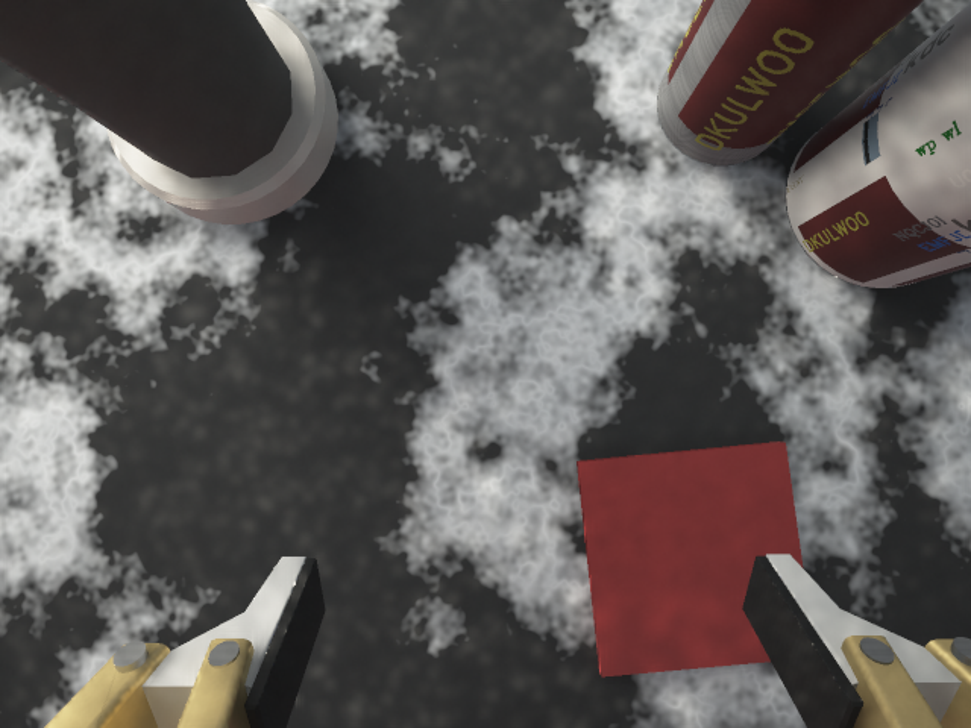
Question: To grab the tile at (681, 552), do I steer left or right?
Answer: right

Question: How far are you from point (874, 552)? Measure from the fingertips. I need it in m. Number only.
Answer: 0.179

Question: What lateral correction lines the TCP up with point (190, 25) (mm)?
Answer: left by 90

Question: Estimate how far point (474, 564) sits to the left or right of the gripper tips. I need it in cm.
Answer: left by 1.5

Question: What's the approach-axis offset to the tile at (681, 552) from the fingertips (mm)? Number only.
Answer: 77

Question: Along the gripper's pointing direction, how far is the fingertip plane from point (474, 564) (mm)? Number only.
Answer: 80

